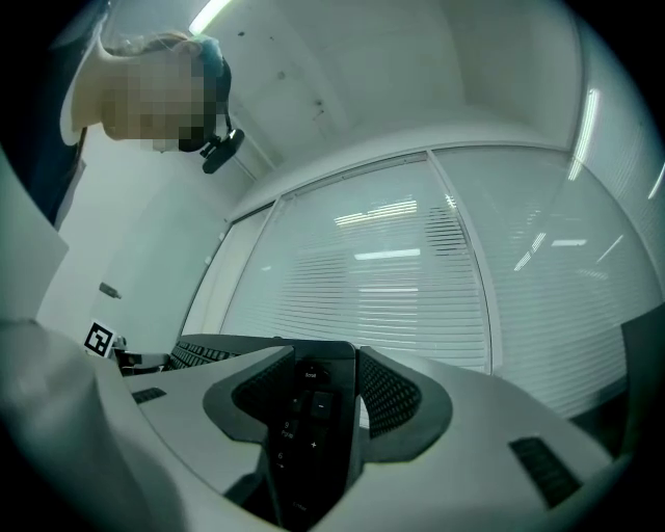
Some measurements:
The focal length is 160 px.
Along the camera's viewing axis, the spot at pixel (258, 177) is 2160 mm out.
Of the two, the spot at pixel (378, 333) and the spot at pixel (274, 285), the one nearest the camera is the spot at pixel (378, 333).
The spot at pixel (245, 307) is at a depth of 793 mm.
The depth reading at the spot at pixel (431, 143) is 782 mm.
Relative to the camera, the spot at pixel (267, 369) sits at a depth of 73 mm.
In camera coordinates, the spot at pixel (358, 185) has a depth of 914 mm.
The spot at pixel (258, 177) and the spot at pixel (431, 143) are 2371 mm apart.
